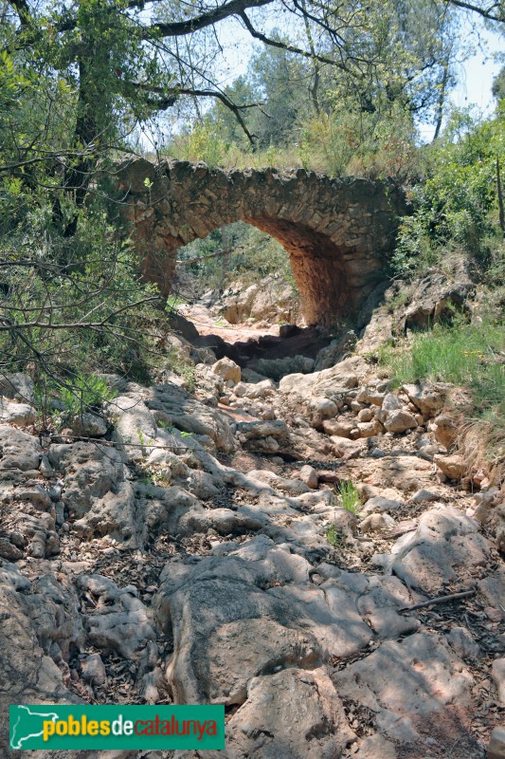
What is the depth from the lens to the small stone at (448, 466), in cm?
484.0
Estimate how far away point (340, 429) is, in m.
6.617
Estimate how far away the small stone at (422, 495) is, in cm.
451.2
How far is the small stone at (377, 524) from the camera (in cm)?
402.0
